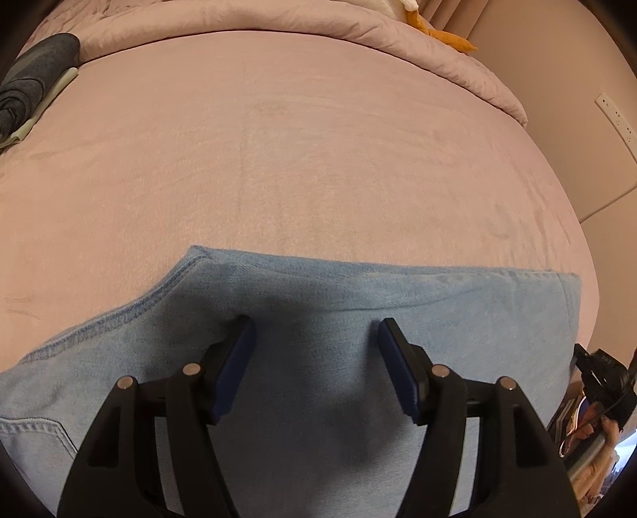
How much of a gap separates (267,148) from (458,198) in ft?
0.569

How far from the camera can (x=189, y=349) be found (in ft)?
0.312

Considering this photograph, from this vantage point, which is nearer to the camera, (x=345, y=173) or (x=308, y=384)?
(x=308, y=384)

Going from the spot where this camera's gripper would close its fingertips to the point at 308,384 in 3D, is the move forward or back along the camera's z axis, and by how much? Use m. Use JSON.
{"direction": "back", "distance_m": 0.027}

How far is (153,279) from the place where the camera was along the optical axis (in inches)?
4.15

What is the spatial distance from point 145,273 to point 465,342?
19.5 cm

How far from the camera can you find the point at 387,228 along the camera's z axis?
157 millimetres

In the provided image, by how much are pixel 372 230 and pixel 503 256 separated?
15.0cm

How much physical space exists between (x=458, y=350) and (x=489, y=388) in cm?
7.3

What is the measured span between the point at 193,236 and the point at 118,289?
53mm

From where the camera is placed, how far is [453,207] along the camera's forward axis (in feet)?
0.622

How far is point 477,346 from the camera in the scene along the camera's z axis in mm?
135

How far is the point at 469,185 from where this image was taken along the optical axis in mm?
215

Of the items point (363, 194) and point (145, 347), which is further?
point (363, 194)

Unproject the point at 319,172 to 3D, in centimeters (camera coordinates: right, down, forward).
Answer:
(0.1, -6.1, 16.1)

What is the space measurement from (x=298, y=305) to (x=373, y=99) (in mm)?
250

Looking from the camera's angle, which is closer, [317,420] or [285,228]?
[317,420]

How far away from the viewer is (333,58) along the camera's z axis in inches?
10.48

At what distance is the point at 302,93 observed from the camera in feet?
0.662

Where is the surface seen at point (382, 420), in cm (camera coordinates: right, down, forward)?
(3.3, 8.1, 10.3)

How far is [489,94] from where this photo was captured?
42.4 centimetres

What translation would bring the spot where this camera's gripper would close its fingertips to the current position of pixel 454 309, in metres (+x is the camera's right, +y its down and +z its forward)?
(0.088, -0.004, 0.008)

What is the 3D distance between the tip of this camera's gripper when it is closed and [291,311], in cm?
2.4

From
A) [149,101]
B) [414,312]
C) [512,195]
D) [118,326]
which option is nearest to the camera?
[118,326]

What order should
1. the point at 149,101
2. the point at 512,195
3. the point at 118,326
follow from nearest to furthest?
the point at 118,326 → the point at 149,101 → the point at 512,195

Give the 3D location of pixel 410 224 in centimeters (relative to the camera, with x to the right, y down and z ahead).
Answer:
(6.6, -2.6, 16.5)

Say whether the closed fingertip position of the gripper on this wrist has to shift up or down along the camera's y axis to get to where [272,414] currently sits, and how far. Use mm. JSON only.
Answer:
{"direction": "down", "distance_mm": 34}
